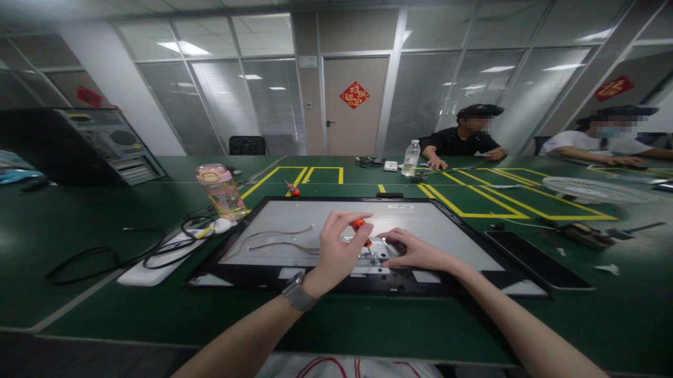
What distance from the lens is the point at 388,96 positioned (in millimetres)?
2642

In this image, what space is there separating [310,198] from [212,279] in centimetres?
36.8

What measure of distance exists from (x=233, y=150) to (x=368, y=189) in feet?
6.51

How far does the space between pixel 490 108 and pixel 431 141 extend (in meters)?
0.43

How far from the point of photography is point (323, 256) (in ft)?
0.76

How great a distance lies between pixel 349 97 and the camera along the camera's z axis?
268.9 cm

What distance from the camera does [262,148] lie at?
1.79 meters

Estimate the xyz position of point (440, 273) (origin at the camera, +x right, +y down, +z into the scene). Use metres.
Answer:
(0.199, 0.221, 0.296)

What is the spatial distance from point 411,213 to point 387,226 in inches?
4.52

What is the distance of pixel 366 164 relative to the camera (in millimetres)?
1031

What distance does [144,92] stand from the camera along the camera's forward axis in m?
2.48

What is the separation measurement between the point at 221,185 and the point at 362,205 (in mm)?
445

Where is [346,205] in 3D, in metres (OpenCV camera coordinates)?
(0.050, 0.103, 0.552)

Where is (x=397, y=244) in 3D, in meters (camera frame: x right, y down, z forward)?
(0.153, 0.191, 0.377)

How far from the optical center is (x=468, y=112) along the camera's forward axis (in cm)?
122.7

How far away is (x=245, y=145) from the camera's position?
2.01 m

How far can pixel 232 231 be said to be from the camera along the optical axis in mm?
432
